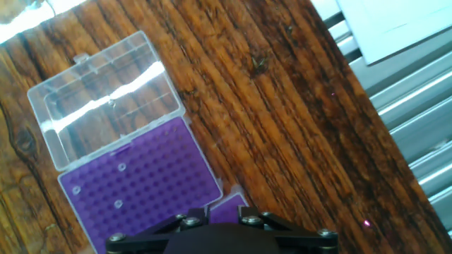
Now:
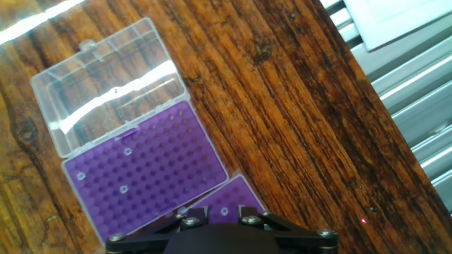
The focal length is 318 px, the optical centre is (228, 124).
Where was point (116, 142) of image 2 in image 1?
[111, 157]
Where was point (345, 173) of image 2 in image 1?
[342, 189]
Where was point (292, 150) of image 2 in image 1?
[288, 165]
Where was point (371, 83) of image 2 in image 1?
[370, 98]
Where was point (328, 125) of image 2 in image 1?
[325, 140]
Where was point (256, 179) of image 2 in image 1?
[252, 193]
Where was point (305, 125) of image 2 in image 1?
[302, 140]
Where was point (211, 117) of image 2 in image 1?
[207, 130]
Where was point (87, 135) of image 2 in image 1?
[84, 146]
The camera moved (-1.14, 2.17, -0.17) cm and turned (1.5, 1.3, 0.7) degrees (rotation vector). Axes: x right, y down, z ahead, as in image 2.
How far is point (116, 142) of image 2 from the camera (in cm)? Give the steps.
Match in image 1: (111, 157)
Lens distortion: small
With the camera's turn undone = (111, 157) rotated by (-1.5, -1.3, -0.7) degrees = (103, 167)
Parallax in y = 167 - 142 = 25 px
Pixels from centre = 167 - 124 = 43 px
Depth = (focal length · move down - pixels from centre · move ahead) / parallax = (318 · 2.17 - 43 · (-0.17)) / 25 = (690.06 - (-7.31)) / 25 = 697.37 / 25 = 27.9 cm
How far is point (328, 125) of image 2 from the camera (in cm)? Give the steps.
Match in image 1: (325, 140)
Lens distortion: small
With the camera's turn undone = (325, 140) rotated by (-1.5, -1.3, -0.7) degrees = (318, 147)
Parallax in y = 147 - 125 = 22 px
Pixels from centre = 147 - 124 = 23 px
Depth = (focal length · move down - pixels from centre · move ahead) / parallax = (318 · 2.17 - 23 · (-0.17)) / 22 = (690.06 - (-3.91)) / 22 = 693.97 / 22 = 31.5 cm
